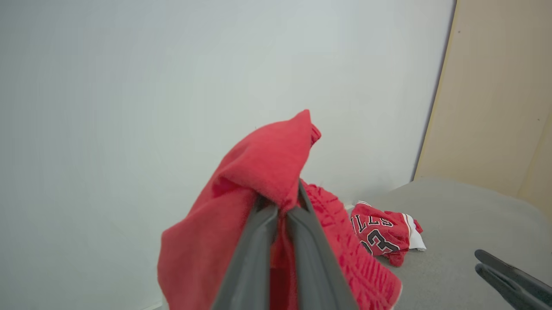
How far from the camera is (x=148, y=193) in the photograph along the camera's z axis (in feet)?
1.781

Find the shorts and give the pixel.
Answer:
(263,163)

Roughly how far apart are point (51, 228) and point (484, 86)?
1.763 meters

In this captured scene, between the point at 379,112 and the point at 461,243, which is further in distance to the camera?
the point at 379,112

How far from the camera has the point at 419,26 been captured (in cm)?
109.1

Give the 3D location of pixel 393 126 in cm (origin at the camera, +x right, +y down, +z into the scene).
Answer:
(67.4, -21.8, 120.2)

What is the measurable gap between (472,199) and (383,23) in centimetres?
82.9

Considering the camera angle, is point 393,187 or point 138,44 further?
point 393,187

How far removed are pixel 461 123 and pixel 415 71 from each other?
0.390 meters

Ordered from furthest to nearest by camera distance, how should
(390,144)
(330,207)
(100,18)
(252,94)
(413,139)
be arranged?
(413,139) → (390,144) → (252,94) → (100,18) → (330,207)

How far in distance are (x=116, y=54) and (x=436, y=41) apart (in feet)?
5.394

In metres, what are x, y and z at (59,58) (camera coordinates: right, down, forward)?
(-0.420, -0.205, 0.378)

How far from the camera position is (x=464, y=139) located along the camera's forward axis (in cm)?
113.5

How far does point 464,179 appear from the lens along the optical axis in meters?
1.154

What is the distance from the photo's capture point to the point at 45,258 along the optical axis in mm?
442

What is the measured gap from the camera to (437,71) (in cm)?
137.4

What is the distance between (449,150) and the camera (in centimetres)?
120.6

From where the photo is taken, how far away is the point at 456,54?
3.623 ft
